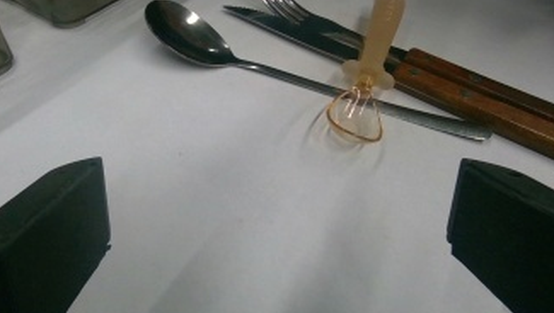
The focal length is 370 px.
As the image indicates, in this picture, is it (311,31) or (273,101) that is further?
(311,31)

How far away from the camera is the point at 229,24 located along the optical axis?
8.66 inches

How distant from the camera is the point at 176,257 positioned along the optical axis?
13.0cm

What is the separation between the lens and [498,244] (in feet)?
0.25

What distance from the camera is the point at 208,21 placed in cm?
21.9

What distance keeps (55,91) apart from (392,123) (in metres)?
0.17

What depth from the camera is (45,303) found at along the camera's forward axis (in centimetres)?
5.9

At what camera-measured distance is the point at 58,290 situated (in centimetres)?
6.3

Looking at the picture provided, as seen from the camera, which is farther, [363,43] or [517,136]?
[363,43]

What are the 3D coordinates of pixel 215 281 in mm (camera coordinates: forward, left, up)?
(127, 21, -43)

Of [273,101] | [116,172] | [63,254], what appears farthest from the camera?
[273,101]

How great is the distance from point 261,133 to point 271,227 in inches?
1.87

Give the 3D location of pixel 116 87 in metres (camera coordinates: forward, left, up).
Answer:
(0.174, 0.079, 0.034)

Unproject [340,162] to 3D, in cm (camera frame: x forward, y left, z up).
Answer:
(16.9, -2.8, -0.3)

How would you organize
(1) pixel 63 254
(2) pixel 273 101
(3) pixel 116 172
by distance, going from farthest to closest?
(2) pixel 273 101
(3) pixel 116 172
(1) pixel 63 254

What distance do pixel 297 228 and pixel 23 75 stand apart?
0.15 meters

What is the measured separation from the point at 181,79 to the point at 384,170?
0.11 metres

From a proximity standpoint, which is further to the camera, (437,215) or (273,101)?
(273,101)

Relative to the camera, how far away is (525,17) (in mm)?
281

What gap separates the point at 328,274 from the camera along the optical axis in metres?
0.14

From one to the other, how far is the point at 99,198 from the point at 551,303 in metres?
0.09

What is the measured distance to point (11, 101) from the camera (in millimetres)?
158

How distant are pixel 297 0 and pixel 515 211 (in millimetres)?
214
